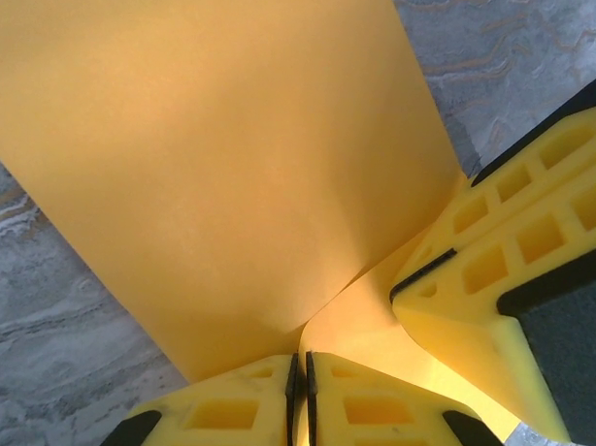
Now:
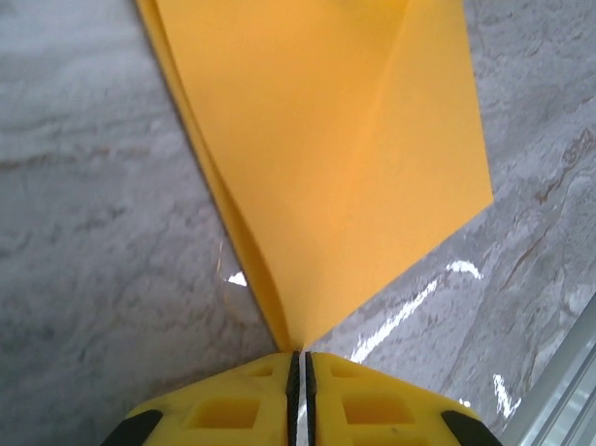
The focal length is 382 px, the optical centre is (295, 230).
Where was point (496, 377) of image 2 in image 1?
out of view
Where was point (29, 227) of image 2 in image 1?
out of view
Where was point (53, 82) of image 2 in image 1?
out of view
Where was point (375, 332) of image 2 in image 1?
out of view
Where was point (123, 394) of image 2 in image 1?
out of view
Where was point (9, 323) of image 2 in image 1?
out of view
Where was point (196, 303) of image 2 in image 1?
out of view
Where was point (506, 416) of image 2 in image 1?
out of view
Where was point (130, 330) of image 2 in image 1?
out of view
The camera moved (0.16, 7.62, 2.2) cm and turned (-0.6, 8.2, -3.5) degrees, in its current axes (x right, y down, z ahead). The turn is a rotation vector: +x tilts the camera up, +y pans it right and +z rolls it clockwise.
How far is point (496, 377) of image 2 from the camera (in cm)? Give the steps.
Same point in image 1: out of view, so can't triangulate
Depth ≈ 15.4 cm
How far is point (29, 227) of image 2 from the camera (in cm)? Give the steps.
Same point in image 1: out of view, so can't triangulate
Depth ≈ 6.2 cm
